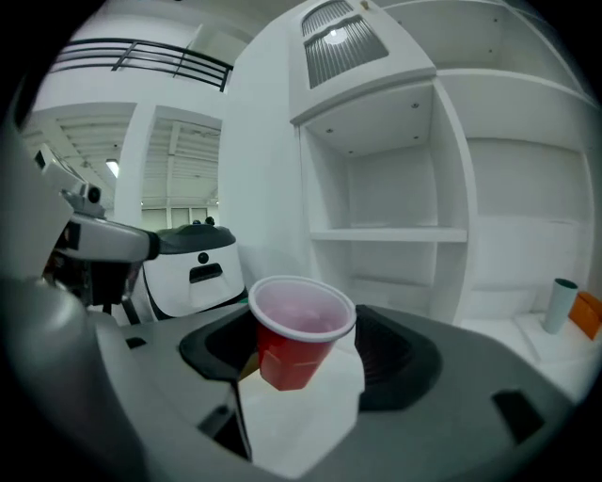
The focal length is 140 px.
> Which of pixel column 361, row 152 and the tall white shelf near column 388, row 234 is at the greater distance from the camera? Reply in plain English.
Pixel column 361, row 152 is further.
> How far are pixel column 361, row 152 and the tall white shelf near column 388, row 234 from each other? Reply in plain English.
Around 30.5 cm, point to point.
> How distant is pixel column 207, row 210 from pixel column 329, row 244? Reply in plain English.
It comes to 616.1 cm.
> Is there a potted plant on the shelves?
No, I don't see a potted plant on the shelves.
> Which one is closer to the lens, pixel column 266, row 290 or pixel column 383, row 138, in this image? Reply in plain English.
Pixel column 266, row 290.
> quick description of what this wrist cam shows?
A fisheye view of a red cup with a white rim in front of the gripper, with white shelving, a black railing and some robot hardware in the background.
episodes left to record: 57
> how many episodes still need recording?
57 episodes
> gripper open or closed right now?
Looks open
